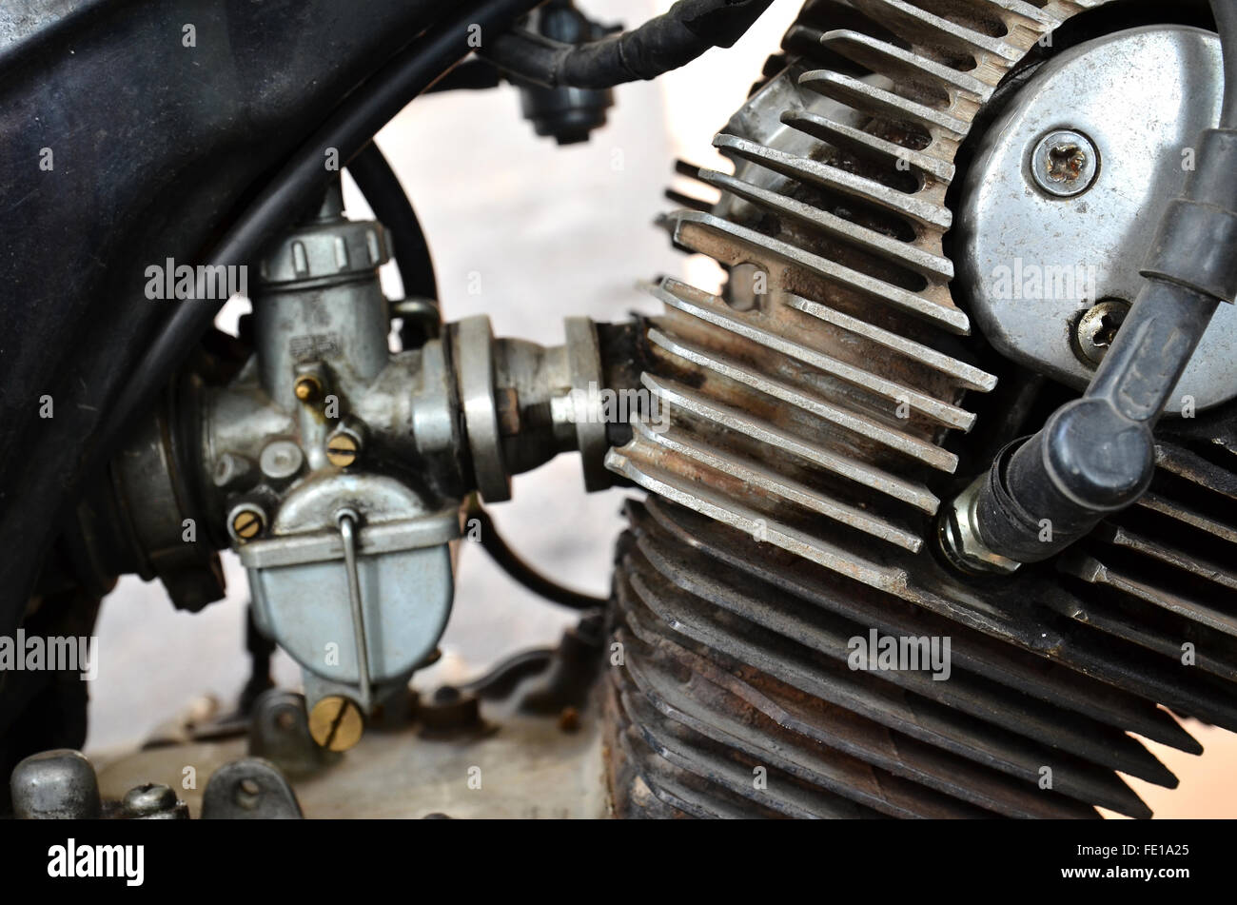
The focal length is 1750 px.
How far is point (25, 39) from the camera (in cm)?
35.5
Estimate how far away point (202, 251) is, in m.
0.397
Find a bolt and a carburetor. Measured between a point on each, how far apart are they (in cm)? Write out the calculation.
Bolt: at (54, 786), depth: about 38.2 cm
Carburetor: at (344, 462), depth: about 40.0 cm
Difference in the image plane: about 9.3 cm
Depth difference = 40.0 - 38.2 = 1.8 cm
Distance = sqrt(difference in the image plane^2 + depth difference^2) = sqrt(9.3^2 + 1.8^2) = 9.5 cm
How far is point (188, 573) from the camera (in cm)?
43.9
